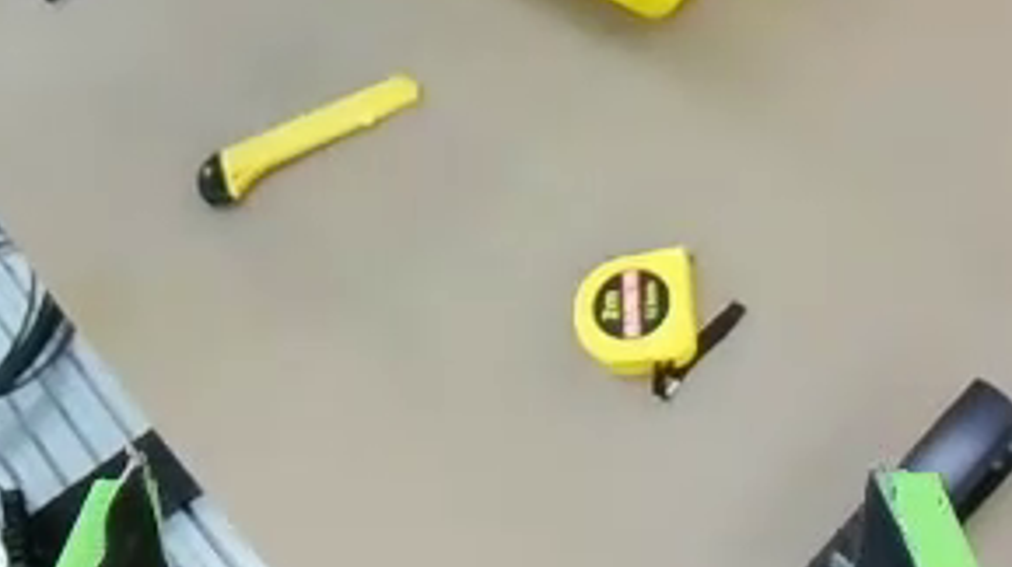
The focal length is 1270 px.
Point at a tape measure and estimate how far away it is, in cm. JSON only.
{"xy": [635, 327], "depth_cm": 60.5}
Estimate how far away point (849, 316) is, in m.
0.593
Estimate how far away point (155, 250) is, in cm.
75.1
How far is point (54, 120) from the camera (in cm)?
84.8
